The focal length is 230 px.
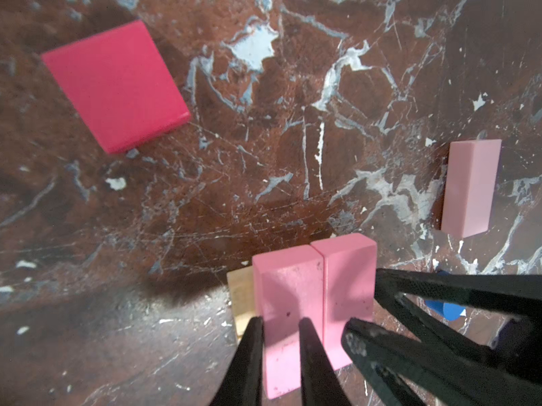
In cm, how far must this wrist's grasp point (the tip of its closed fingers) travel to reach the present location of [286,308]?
1.0

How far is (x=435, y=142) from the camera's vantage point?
0.143m

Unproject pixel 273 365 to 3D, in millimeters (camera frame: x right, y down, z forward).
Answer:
(1, 67, 100)

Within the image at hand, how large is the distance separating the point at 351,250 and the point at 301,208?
0.111 feet

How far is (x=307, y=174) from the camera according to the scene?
119 mm

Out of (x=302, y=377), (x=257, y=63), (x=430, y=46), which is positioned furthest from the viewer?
(x=430, y=46)

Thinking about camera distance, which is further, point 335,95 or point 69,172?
point 335,95

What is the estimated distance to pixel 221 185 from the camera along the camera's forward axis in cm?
10.7

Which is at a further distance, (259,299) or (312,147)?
(312,147)

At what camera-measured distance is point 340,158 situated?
0.405 ft

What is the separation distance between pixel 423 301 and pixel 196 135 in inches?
7.63

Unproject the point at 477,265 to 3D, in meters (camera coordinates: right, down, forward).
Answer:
(0.178, 0.050, 0.185)

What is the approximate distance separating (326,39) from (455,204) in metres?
0.130

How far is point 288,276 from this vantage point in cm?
9.3

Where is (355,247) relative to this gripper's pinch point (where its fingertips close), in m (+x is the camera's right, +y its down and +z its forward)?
(0.034, -0.032, 0.008)

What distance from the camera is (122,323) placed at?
0.106 meters

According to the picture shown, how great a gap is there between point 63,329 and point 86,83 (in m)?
0.092

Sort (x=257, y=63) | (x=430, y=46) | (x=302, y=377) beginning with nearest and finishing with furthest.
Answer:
(x=302, y=377) < (x=257, y=63) < (x=430, y=46)

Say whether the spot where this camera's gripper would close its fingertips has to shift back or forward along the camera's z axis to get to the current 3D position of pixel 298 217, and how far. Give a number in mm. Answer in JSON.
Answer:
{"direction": "forward", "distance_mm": 29}

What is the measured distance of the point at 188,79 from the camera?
9.5cm

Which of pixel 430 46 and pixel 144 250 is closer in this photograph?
pixel 144 250

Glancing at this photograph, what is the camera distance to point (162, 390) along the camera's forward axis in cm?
11.9

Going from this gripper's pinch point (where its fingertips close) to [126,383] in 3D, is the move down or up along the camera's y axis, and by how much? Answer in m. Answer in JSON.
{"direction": "down", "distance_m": 0.029}

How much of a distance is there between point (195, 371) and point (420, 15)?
21.8 centimetres

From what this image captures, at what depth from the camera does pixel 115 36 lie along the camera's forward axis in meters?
0.073

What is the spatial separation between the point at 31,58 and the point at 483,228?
0.249m

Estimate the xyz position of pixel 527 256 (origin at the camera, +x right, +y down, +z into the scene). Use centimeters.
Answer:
(25.4, 5.0, 21.0)
